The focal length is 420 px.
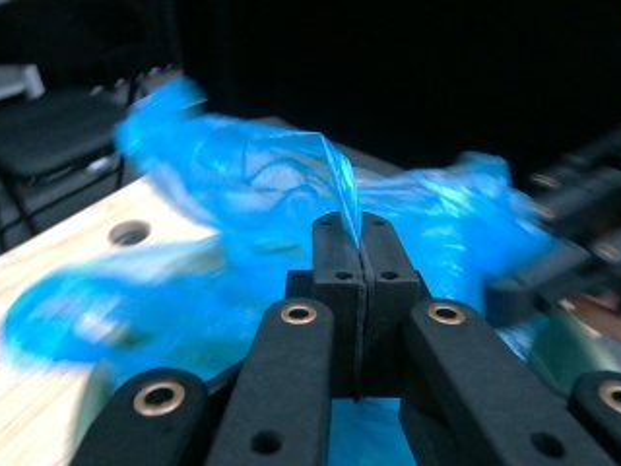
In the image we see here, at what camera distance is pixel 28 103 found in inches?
44.40

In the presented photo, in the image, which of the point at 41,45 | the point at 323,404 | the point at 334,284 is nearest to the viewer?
the point at 323,404

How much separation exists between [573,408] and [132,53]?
3.746 feet

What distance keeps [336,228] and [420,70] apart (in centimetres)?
129.3

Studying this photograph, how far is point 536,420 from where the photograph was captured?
51 millimetres

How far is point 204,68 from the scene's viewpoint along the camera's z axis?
1488 millimetres

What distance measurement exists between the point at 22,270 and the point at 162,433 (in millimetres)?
513

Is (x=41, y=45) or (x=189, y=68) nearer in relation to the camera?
(x=41, y=45)

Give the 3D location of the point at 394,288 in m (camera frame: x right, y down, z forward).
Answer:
(0.016, 0.010, 0.078)

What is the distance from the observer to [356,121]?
1.48m

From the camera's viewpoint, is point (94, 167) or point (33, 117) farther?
point (94, 167)

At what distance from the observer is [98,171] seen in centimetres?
160.0

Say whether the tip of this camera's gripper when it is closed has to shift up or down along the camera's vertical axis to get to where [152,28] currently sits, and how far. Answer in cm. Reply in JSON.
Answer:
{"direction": "up", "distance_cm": 49.3}

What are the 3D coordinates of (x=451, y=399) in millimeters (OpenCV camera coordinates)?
(19, 23, 58)

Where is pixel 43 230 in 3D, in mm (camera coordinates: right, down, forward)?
(-858, -9, 1342)

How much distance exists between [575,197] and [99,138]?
41.95 inches

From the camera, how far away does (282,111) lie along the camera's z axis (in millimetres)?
1654

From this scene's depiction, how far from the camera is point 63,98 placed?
116.7 centimetres

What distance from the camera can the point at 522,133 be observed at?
3.861ft

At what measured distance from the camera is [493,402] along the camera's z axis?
0.05m

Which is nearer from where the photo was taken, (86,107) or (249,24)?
(86,107)

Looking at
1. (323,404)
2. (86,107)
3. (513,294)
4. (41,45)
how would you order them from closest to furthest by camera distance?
(323,404) → (513,294) → (41,45) → (86,107)

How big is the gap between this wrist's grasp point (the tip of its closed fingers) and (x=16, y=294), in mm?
459

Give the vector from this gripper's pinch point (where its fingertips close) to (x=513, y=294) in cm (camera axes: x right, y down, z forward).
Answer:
(6.7, 1.5, 4.4)

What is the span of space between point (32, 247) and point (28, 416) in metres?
0.22

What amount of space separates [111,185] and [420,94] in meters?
1.13

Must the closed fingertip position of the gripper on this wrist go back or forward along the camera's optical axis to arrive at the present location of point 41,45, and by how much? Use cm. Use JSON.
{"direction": "forward", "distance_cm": 73.9}
